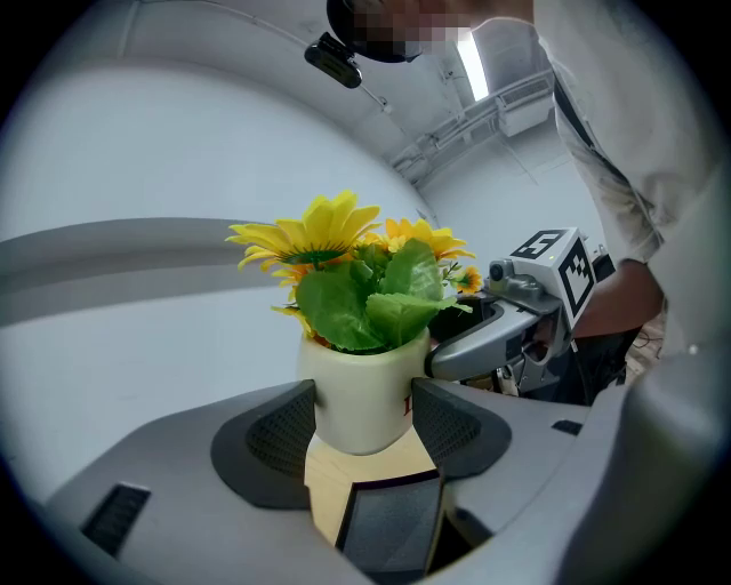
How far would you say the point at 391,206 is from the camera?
1399 millimetres

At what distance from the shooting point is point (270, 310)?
545mm

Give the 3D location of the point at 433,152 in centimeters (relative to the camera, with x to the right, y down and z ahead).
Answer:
(100.4, -221.1, 211.8)

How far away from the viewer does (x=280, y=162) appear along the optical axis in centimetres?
60.7

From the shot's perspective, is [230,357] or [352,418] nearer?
[352,418]

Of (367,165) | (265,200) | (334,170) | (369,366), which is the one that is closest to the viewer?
(369,366)

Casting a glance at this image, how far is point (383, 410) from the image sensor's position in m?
0.088

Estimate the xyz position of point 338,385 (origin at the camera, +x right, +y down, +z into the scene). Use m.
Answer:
(-0.016, 0.049, 0.086)

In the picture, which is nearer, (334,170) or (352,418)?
(352,418)

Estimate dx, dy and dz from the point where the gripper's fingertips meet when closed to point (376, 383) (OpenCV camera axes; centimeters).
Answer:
(-0.4, -0.7, -2.6)

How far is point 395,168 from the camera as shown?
229.6cm

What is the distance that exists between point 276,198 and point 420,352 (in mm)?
690

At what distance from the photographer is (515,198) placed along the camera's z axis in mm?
1988

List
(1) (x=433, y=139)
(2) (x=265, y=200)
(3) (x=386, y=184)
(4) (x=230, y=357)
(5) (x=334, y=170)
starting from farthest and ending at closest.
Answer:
(1) (x=433, y=139) > (3) (x=386, y=184) > (5) (x=334, y=170) > (2) (x=265, y=200) > (4) (x=230, y=357)

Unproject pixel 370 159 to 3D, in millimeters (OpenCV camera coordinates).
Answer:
(24, -1493, 1601)

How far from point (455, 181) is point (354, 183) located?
2.491m

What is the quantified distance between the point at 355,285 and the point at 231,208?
55.2cm

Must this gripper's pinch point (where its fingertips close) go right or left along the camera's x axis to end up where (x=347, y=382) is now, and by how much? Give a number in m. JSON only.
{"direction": "left", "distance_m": 0.019}

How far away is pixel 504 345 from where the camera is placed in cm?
10.0

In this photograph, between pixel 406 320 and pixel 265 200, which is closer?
pixel 406 320

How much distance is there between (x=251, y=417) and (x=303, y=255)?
0.084 meters

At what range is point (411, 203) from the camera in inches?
80.35

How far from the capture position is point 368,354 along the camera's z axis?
91 mm

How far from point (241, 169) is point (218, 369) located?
665mm

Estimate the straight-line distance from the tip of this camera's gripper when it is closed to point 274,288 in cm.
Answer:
59.3

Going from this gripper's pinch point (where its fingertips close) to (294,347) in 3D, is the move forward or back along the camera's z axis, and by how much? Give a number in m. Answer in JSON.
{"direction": "forward", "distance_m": 0.453}

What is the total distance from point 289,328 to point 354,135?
220.1 cm
